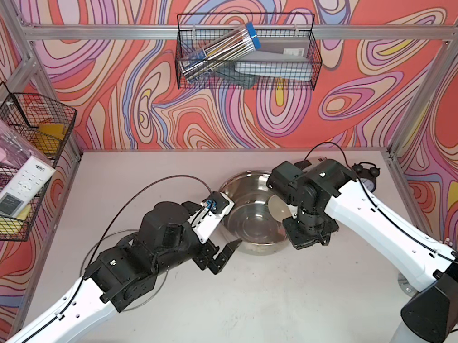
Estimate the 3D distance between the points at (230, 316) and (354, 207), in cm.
49.1
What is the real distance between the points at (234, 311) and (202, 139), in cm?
62.7
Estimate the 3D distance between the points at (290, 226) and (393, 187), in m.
0.62
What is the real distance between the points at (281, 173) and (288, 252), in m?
0.41
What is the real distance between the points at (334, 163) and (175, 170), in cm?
77.8
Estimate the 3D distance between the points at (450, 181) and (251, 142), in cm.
64.0
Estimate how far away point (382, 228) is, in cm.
48.9
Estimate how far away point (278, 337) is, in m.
0.83
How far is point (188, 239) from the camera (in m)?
0.59
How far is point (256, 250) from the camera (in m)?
0.89
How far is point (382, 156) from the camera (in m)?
1.22
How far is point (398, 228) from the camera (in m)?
0.48
